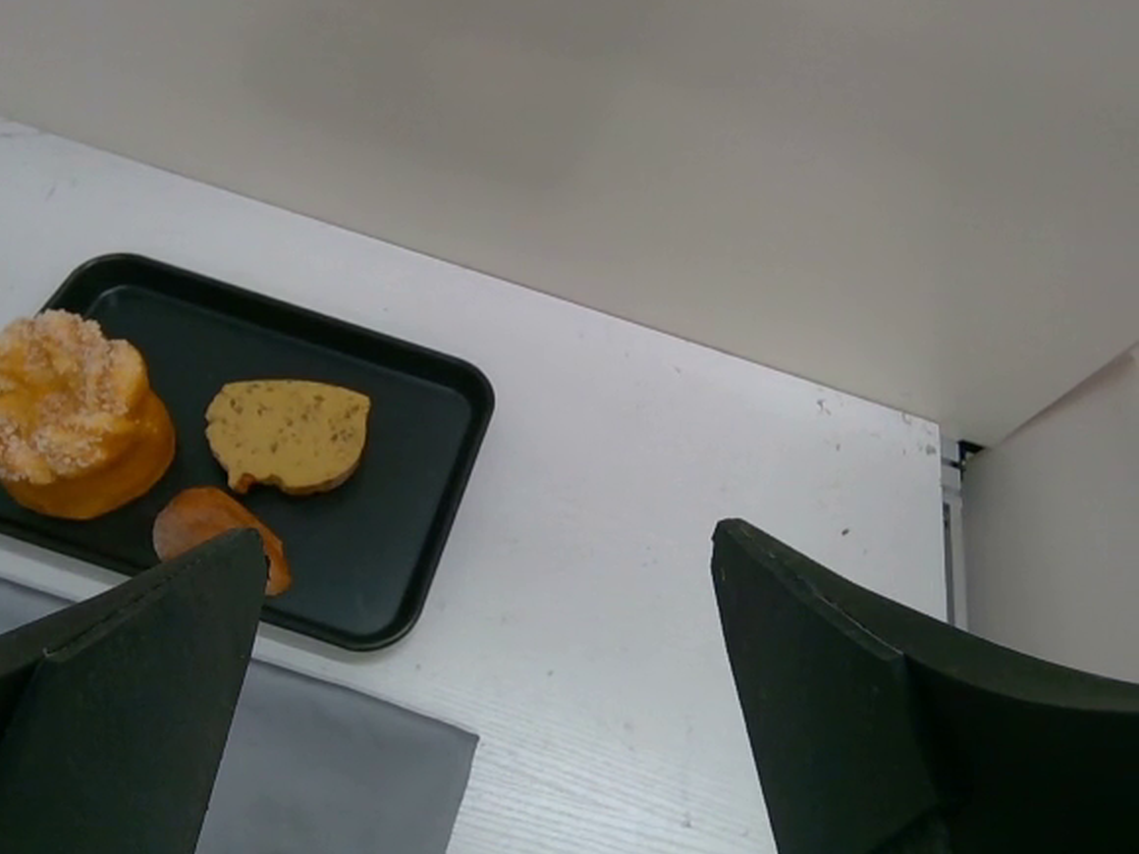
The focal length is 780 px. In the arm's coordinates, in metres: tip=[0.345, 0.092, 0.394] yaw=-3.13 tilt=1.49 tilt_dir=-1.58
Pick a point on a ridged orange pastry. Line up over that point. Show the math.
Ridged orange pastry: pixel (54, 405)
Where the gripper would land: (404, 832)
Offset right in the image ≈ -0.237 m
Offset up in the image ≈ 0.226 m
Image right, in the arm's axes = (cos(yaw), sin(yaw)) = (cos(-3.13), sin(-3.13)) = (-1.000, -0.012)
Image up, in the arm's axes = (-sin(yaw), cos(yaw)) = (0.012, -1.000)
Move = offset right × image right + offset up × image up = -0.237 × (-1.000, -0.012) + 0.226 × (0.012, -1.000) = (0.240, -0.223) m
New position = tip + move = (0.345, 0.092) + (0.240, -0.223) = (0.585, -0.131) m
Distance to move = √(0.240² + (-0.223)²) = 0.328 m
Lined up before the move (within 0.02 m)? 0.328 ≥ 0.02, so no
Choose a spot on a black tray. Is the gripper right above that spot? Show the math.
Black tray: pixel (364, 542)
Where the gripper would land: (404, 832)
Offset right in the image ≈ -0.040 m
Offset up in the image ≈ 0.180 m
Image right, in the arm's axes = (cos(yaw), sin(yaw)) = (cos(-3.13), sin(-3.13)) = (-1.000, -0.012)
Image up, in the arm's axes = (-sin(yaw), cos(yaw)) = (0.012, -1.000)
Move = offset right × image right + offset up × image up = -0.040 × (-1.000, -0.012) + 0.180 × (0.012, -1.000) = (0.042, -0.180) m
New position = tip + move = (0.345, 0.092) + (0.042, -0.180) = (0.387, -0.088) m
Distance to move = √(0.042² + (-0.180)²) = 0.185 m
Lined up (within 0.02 m)? 0.185 ≥ 0.02, so no
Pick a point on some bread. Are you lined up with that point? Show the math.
Bread: pixel (289, 434)
Where the gripper would land: (404, 832)
Offset right in the image ≈ -0.098 m
Offset up in the image ≈ 0.247 m
Image right, in the arm's axes = (cos(yaw), sin(yaw)) = (cos(-3.13), sin(-3.13)) = (-1.000, -0.012)
Image up, in the arm's axes = (-sin(yaw), cos(yaw)) = (0.012, -1.000)
Move = offset right × image right + offset up × image up = -0.098 × (-1.000, -0.012) + 0.247 × (0.012, -1.000) = (0.101, -0.246) m
New position = tip + move = (0.345, 0.092) + (0.101, -0.246) = (0.446, -0.154) m
Distance to move = √(0.101² + (-0.246)²) = 0.266 m
Lined up (within 0.02 m)? 0.266 ≥ 0.02, so no
